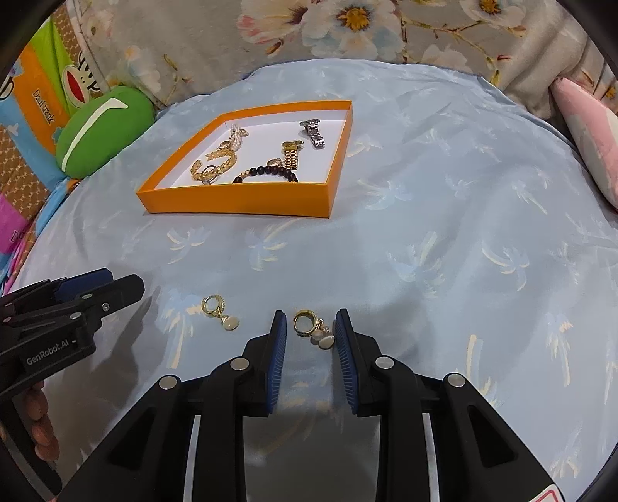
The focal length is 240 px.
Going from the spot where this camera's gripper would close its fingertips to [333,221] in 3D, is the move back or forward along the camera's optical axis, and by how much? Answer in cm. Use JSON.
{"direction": "forward", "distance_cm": 4.4}

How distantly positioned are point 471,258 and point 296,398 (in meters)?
0.139

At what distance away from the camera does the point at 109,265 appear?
0.606 ft

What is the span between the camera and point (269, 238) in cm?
17.2

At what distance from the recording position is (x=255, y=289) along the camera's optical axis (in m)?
0.148

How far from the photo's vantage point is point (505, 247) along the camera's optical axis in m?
0.139

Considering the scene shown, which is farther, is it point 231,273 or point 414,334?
point 231,273

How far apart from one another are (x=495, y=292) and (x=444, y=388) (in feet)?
0.321

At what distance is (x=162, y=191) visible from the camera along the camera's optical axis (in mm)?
190

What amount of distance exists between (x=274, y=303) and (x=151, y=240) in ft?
0.493

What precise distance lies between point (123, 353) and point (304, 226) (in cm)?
16.9

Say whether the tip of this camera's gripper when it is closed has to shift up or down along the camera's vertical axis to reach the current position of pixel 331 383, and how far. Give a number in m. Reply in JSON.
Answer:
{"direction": "down", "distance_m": 0.025}

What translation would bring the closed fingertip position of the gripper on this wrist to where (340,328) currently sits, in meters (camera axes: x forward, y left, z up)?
(-0.022, -0.013, 0.005)

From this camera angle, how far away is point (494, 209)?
0.161 m

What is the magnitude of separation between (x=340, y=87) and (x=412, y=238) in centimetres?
35.8

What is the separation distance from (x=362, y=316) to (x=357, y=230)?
6.4 centimetres

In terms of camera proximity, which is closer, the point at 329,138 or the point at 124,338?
the point at 124,338

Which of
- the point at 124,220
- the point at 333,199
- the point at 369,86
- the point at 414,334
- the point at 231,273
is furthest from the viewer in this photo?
the point at 369,86

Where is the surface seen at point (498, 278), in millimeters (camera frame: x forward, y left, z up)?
(125, -127, -13)

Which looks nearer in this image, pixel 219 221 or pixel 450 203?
pixel 450 203

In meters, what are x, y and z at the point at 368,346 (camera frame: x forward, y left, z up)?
(0.090, -0.023, -0.035)

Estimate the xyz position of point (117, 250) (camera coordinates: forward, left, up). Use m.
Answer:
(0.197, 0.210, 0.010)

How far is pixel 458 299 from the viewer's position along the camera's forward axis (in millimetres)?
123

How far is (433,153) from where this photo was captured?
0.700ft

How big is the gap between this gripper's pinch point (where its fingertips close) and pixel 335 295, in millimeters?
22

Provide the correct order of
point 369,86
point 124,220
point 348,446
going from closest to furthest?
point 348,446 → point 124,220 → point 369,86

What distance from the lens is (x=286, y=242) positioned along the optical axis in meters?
0.168
